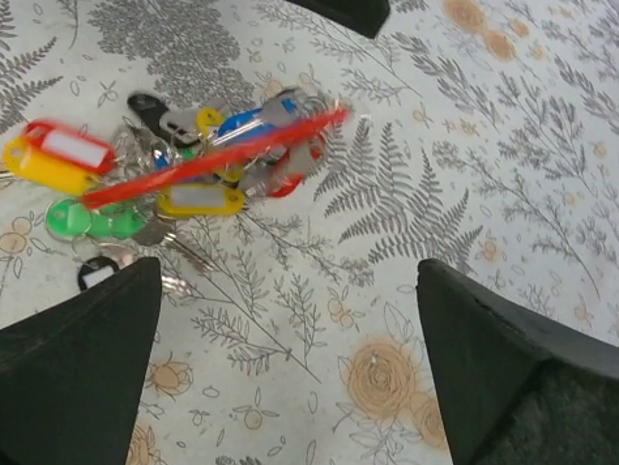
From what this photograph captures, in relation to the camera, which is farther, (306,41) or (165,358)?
(306,41)

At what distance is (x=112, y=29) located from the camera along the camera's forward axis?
309 millimetres

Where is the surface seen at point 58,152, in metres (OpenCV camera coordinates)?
(-0.128, -0.041, 0.253)

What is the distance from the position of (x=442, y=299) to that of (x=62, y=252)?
0.20 m

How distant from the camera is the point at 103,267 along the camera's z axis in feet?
0.84

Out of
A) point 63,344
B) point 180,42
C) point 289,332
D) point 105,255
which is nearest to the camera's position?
point 63,344

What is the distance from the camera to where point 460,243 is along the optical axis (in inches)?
13.58

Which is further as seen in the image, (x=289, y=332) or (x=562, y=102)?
(x=562, y=102)

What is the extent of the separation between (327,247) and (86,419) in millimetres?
221

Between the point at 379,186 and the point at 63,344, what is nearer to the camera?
the point at 63,344

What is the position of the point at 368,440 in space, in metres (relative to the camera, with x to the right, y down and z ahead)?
(0.032, 0.112, 0.280)

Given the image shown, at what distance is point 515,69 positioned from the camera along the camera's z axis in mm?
426

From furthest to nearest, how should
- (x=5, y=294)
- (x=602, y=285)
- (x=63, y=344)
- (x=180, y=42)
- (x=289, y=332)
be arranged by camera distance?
(x=602, y=285), (x=180, y=42), (x=289, y=332), (x=5, y=294), (x=63, y=344)

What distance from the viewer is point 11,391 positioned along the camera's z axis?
7.0 cm

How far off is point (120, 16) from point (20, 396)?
30.1cm

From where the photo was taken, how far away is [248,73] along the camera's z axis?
333 millimetres

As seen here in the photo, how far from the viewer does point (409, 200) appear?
34.3cm

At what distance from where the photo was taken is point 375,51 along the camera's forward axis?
37.8cm

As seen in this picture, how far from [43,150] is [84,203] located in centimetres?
3.4

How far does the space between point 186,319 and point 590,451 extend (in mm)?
226

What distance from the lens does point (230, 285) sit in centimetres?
28.2

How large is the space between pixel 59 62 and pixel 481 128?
29.5cm

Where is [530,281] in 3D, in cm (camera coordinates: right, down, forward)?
(15.1, 3.3, 35.5)
